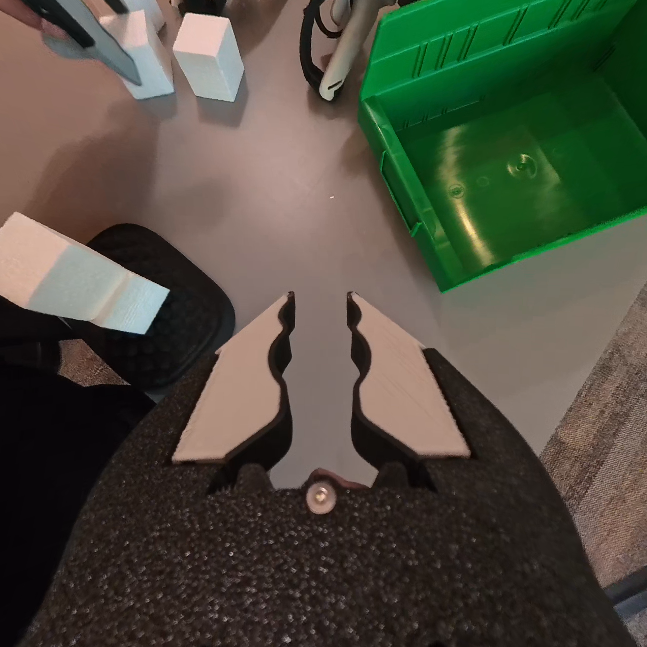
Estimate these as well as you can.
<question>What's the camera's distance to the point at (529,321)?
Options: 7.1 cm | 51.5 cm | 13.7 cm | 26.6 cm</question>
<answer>26.6 cm</answer>
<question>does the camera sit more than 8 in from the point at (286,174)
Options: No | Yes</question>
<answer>Yes</answer>
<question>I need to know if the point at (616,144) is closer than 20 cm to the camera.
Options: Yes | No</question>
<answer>No</answer>
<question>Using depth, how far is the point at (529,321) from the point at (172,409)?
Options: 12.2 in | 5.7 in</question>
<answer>12.2 in</answer>
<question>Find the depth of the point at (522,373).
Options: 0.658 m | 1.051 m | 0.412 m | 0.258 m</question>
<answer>0.258 m</answer>
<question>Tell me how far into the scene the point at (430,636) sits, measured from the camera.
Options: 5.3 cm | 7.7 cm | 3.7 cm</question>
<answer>3.7 cm</answer>
